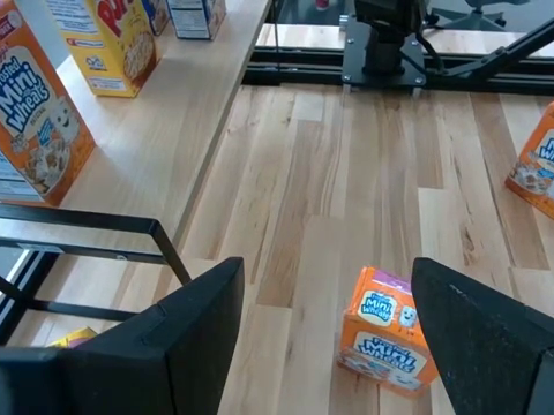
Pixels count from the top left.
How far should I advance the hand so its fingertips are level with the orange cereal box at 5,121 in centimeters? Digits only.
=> 13.3
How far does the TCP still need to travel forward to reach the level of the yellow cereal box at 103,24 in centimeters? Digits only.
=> 23.7
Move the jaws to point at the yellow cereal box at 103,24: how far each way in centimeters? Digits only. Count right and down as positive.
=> [-17.0, -9.5]
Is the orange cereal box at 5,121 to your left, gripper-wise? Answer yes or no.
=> Yes.
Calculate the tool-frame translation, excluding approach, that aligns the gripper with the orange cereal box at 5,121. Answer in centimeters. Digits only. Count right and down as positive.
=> [-19.0, -3.0]
